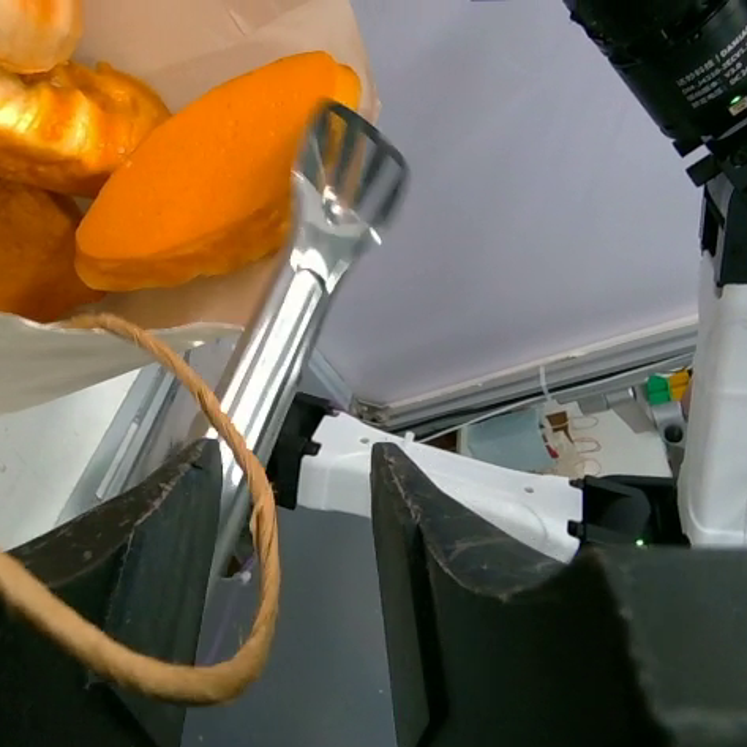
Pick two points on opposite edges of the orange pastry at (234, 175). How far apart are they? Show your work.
Real size ≈ 13.6 cm
Edges: (82, 277), (359, 92)
Apparent size = √((359 - 82)² + (277 - 92)²) = 333 px
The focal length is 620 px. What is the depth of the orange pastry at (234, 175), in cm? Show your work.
Distance from the camera = focal length · real size / apparent size = 620 · 13.6 / 333 = 25.3 cm
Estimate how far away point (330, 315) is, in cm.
76.4
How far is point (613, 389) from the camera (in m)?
0.700
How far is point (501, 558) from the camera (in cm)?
7.8
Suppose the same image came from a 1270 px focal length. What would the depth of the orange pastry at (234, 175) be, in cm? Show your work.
Distance from the camera = focal length · real size / apparent size = 1270 · 13.6 / 333 = 51.9 cm
